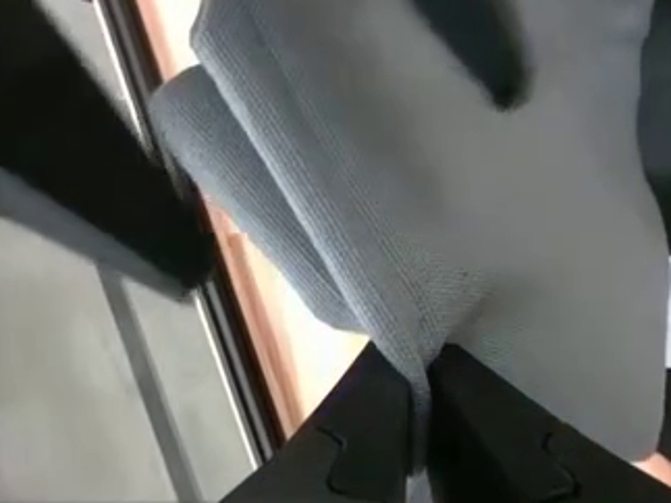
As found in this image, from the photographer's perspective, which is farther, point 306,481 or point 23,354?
point 23,354

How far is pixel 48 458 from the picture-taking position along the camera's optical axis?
2.113 m

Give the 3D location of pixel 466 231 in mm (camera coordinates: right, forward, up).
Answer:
(22, 111, 3)

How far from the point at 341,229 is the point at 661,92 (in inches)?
11.63

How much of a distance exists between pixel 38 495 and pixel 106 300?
2.604ft

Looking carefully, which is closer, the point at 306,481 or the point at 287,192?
the point at 306,481

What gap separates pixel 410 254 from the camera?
0.325 ft

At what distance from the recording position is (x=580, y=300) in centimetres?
13.4

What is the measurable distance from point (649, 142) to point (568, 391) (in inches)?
9.74

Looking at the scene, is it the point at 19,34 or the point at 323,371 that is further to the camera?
the point at 323,371

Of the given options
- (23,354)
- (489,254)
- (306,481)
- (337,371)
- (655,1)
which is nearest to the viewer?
(306,481)

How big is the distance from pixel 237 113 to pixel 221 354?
0.427 metres

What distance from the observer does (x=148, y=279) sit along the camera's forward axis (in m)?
0.119

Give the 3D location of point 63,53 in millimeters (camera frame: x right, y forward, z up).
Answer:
(-52, 131, 38)

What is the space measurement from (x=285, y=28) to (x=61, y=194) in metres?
0.047

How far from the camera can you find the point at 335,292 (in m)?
0.097

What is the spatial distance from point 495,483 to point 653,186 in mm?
296

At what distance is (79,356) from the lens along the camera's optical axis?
1959mm

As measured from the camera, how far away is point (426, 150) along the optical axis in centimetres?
11.1

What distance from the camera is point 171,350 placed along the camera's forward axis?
175.7 centimetres

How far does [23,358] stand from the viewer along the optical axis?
82.85 inches

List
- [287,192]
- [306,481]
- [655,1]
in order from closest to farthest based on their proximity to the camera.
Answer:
[306,481]
[287,192]
[655,1]

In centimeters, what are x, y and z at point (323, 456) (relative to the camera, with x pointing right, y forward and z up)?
(-0.1, 6.7, -2.0)
